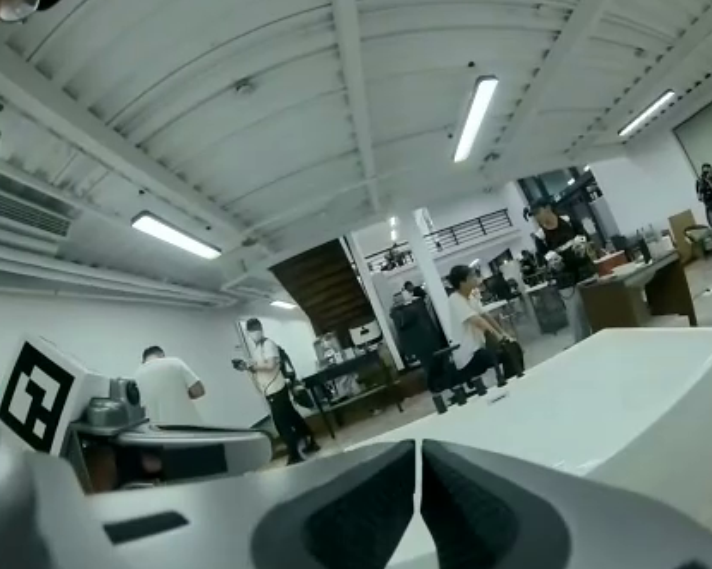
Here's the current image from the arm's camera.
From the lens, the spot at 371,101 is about 217 cm away.
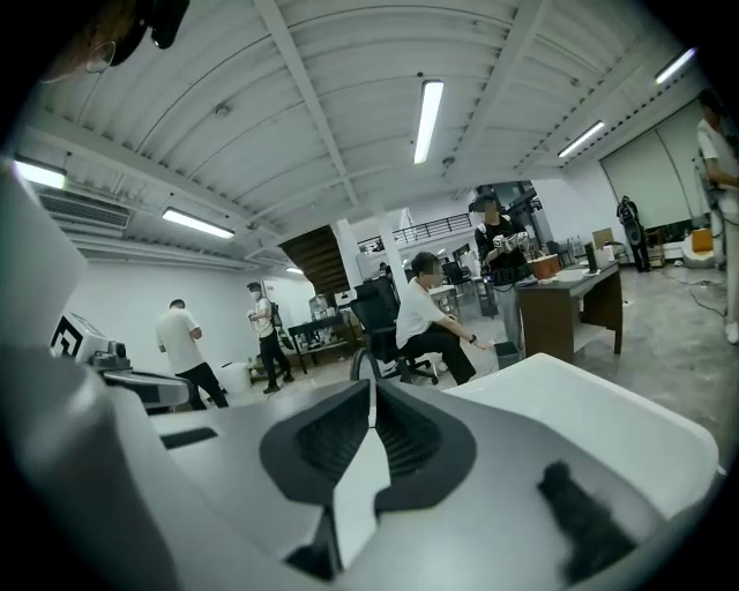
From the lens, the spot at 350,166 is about 229 cm away.
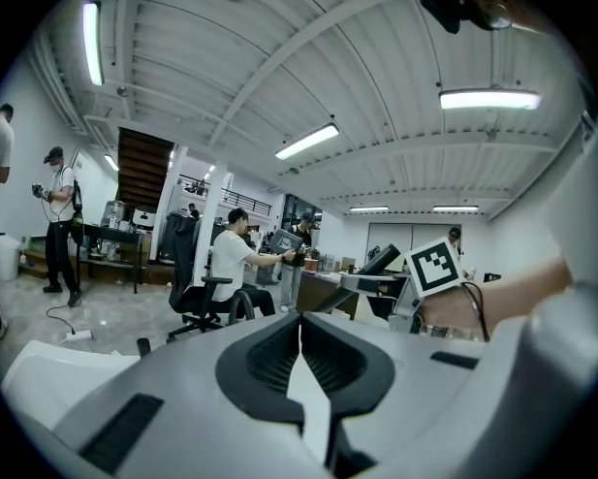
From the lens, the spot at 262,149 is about 277 cm away.
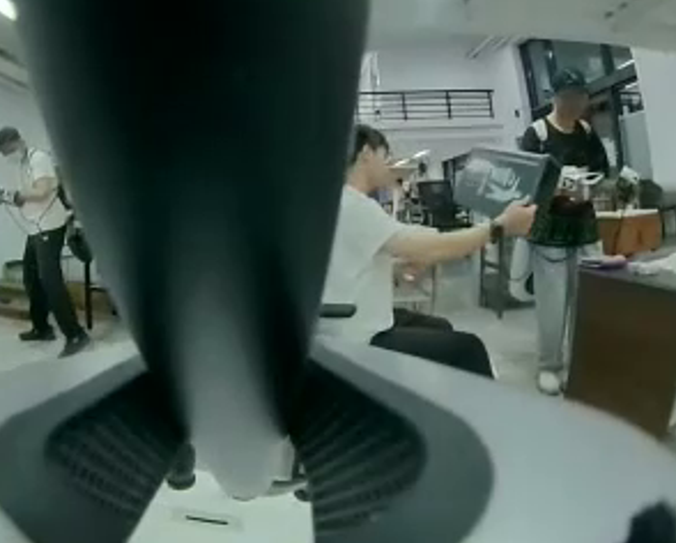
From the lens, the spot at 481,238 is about 110 cm away.
